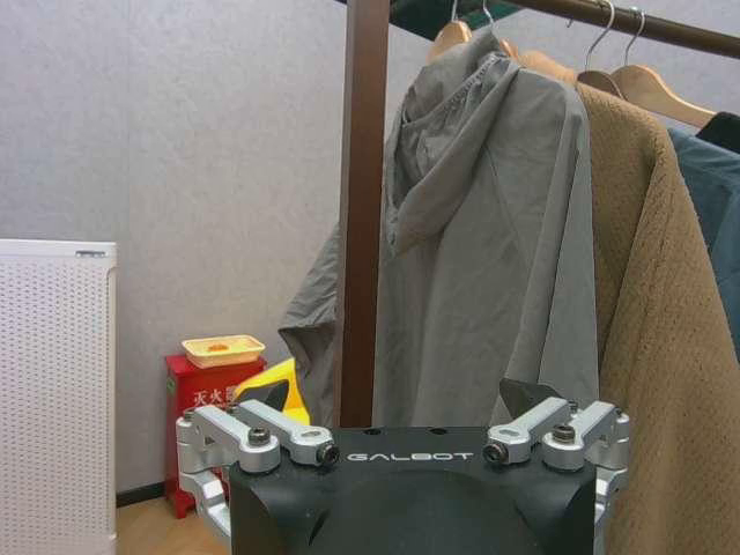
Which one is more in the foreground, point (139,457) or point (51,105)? Point (51,105)
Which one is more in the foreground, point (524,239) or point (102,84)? Point (524,239)
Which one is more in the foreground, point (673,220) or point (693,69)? Point (673,220)
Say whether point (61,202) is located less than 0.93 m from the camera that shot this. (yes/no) No
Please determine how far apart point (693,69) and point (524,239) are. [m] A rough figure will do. Around 1.7 m
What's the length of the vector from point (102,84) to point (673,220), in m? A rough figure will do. Around 1.8 m
